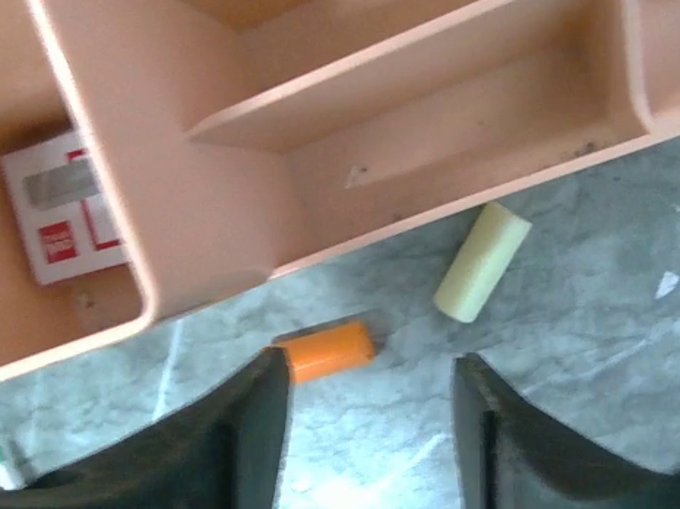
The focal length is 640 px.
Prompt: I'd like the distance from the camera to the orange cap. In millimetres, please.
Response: 173 mm

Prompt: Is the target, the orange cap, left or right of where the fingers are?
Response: Left

